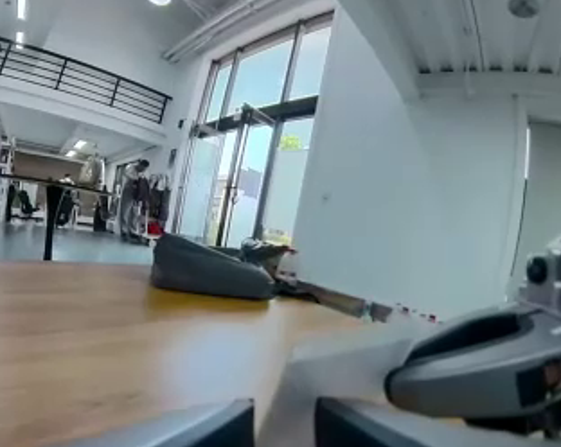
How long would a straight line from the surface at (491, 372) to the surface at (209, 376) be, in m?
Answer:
0.286 meters.
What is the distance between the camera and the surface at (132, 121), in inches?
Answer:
214.7 inches.
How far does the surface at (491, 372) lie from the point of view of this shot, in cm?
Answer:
9.1 centimeters.
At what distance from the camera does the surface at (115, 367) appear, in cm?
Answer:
24.9 centimeters.
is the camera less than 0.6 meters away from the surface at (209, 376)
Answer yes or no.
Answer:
Yes.
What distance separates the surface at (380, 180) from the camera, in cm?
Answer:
278.9 centimeters.
